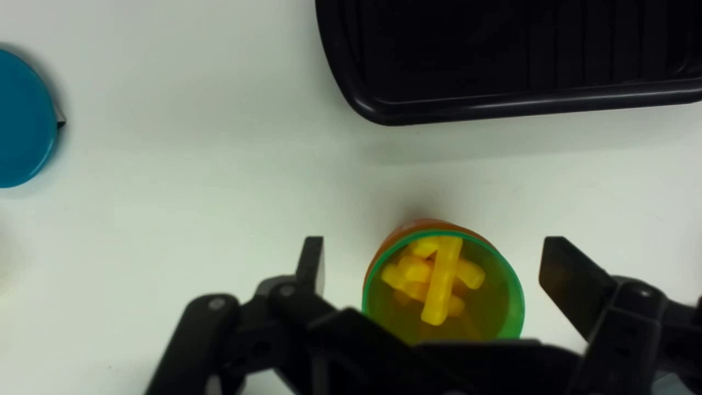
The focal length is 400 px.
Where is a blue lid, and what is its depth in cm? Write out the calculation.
Pixel: (28, 116)
Endpoints: (28, 66), (28, 180)
Size in the image = 180 - 66 = 114 px
Actual size ≈ 7.9 cm
Depth = focal length · actual size / size in the image = 400 · 7.9 / 114 = 27.7 cm
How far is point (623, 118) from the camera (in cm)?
26.2
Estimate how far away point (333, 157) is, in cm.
28.0
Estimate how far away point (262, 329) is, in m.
0.11
